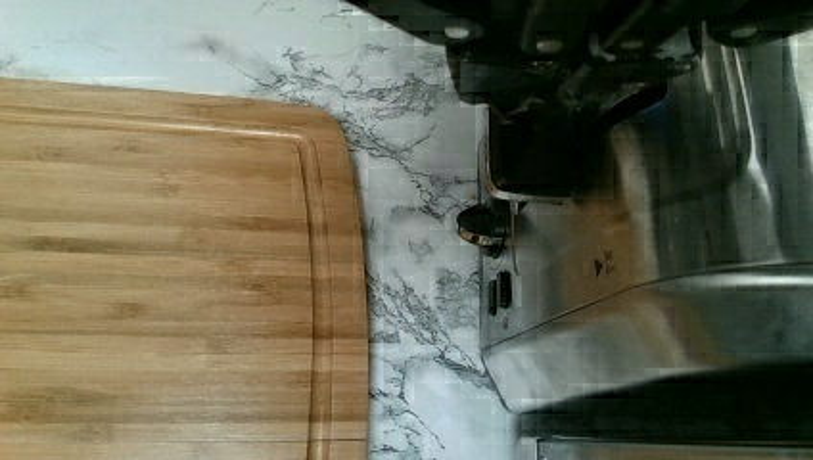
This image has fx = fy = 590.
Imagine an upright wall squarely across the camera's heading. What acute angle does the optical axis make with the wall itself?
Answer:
Approx. 21 degrees.
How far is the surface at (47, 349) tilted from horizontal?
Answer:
Approx. 0 degrees.
